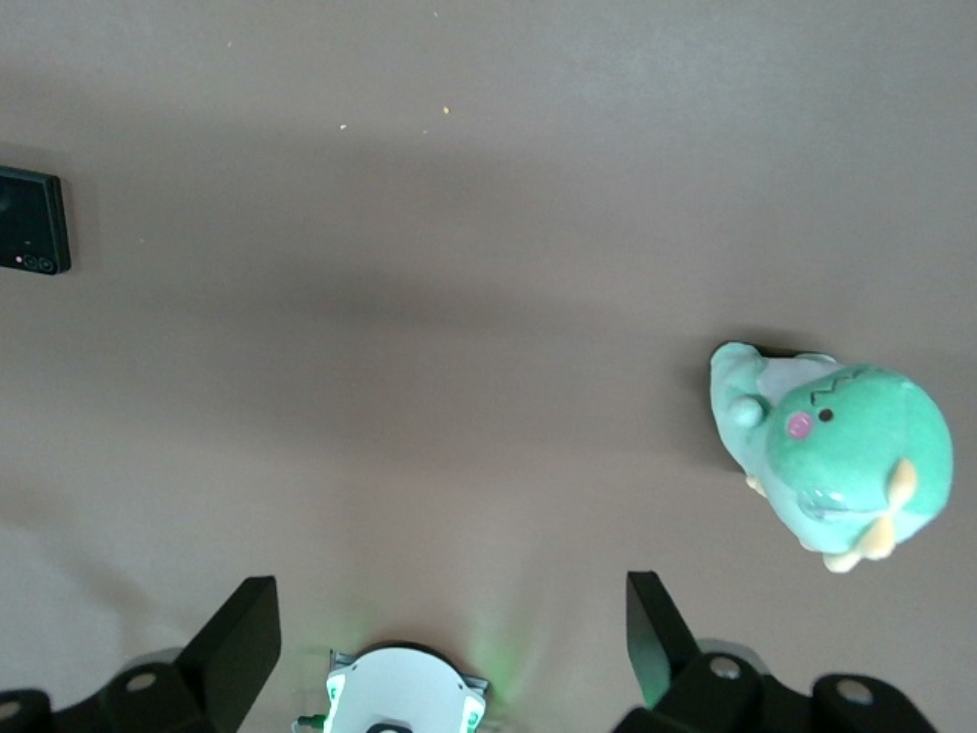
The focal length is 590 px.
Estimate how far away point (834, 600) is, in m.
0.596
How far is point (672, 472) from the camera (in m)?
0.550
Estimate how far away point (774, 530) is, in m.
0.567
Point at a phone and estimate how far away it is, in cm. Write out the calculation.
Pixel: (35, 220)
Endpoints: (35, 173), (35, 272)
Apparent size = 272 − 173 = 99 px
Actual size ≈ 8.5 cm
Depth = focal length × actual size / apparent size = 590 × 8.5 / 99 = 50.7 cm
